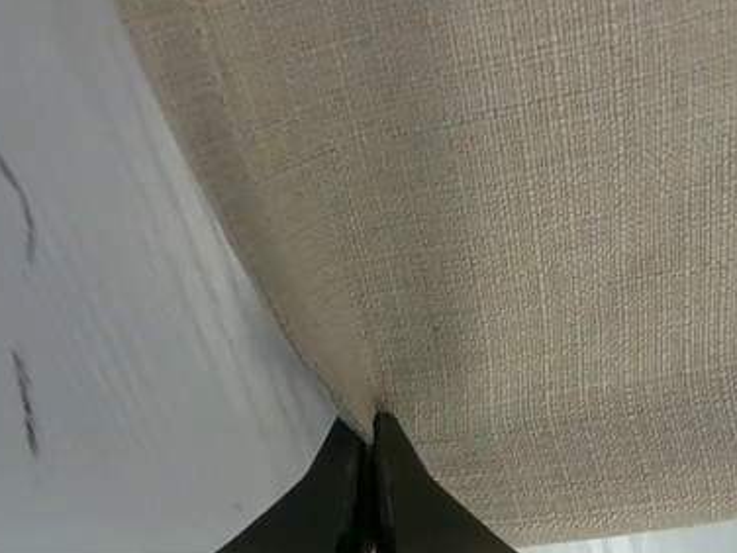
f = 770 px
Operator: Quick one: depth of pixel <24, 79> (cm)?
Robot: ~12.2cm
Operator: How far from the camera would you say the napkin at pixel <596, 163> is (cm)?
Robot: ~12.6cm
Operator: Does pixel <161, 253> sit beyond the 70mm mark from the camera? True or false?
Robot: true
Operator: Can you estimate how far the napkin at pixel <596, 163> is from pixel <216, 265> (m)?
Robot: ~0.066m
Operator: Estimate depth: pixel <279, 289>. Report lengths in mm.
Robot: ~137mm
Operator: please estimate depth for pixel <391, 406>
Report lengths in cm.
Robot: ~14.6cm
